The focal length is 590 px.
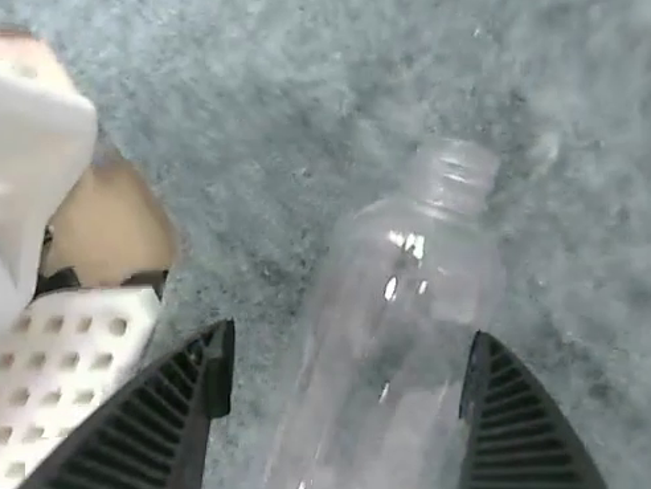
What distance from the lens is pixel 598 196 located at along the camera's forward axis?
15.9 centimetres

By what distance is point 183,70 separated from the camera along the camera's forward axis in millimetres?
161

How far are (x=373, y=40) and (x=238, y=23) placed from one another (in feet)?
0.12

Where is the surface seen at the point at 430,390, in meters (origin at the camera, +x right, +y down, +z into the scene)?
(0.028, 0.038, 0.157)

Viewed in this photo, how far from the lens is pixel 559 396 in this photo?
165 mm

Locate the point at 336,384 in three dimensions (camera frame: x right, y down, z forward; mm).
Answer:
(3, 39, 165)

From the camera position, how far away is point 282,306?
16.6 cm

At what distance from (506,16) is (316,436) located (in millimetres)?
123

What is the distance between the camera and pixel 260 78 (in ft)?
0.53

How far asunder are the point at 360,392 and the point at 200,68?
9.8 centimetres

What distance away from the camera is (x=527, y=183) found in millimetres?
160

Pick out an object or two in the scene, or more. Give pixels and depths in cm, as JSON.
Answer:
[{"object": "capless bottle", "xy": [389, 341], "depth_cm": 16.2}]

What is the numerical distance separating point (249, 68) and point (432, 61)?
48mm

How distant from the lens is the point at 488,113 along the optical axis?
159mm

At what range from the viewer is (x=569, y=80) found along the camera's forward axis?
0.517 feet
